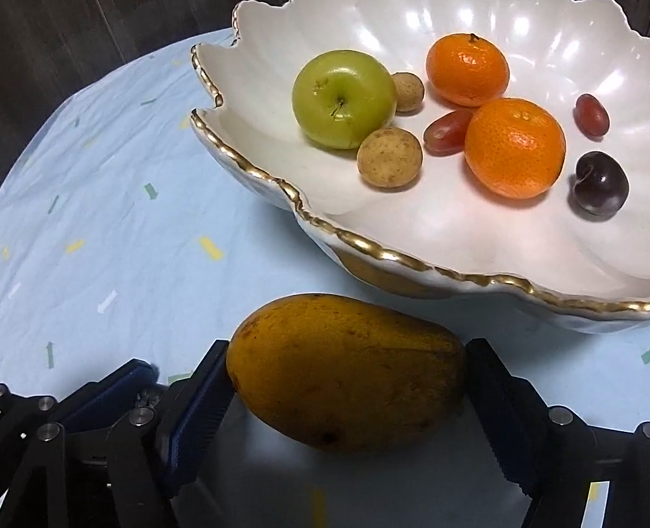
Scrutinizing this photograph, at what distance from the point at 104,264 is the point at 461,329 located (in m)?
0.177

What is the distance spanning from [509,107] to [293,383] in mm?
129

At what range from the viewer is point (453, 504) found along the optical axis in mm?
92

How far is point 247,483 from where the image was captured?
0.349 ft

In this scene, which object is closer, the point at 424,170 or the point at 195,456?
the point at 195,456

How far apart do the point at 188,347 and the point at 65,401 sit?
0.189 feet

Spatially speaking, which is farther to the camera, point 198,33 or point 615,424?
point 198,33

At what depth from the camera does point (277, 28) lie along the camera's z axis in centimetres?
17.4

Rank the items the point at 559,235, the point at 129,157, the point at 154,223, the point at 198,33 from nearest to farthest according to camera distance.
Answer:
the point at 559,235 < the point at 154,223 < the point at 129,157 < the point at 198,33

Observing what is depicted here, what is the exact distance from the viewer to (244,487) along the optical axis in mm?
106

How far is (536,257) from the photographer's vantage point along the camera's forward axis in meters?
0.121

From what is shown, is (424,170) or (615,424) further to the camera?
(424,170)

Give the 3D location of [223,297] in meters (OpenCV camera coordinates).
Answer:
(-0.043, 0.015, 0.147)

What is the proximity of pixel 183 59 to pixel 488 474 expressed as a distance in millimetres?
379

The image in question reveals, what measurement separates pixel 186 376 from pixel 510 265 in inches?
5.25

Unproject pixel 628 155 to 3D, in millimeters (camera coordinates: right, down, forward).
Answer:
(169, -59, 138)

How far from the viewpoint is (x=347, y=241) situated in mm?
64

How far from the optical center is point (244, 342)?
0.335ft

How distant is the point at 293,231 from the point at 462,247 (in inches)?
2.91

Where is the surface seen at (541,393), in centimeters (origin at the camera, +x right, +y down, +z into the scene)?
(7.6, 4.7, 10.3)

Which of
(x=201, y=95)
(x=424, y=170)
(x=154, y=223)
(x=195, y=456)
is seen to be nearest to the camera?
(x=195, y=456)

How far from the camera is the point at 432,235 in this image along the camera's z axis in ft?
0.443

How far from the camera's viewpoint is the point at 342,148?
0.156 m
